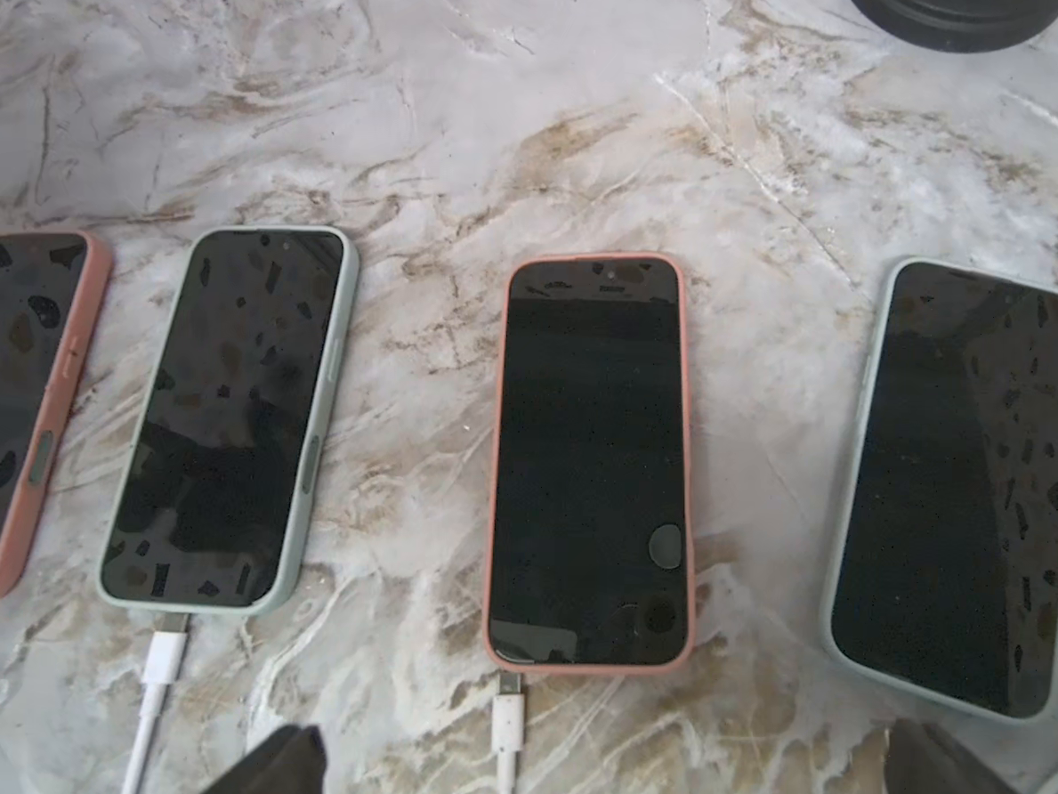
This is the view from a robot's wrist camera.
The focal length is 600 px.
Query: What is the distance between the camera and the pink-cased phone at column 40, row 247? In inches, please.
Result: 10.4
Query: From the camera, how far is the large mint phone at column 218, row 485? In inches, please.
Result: 8.9
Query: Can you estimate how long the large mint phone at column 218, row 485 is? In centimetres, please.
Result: 14.7
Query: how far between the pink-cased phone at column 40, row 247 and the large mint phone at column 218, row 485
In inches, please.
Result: 5.7
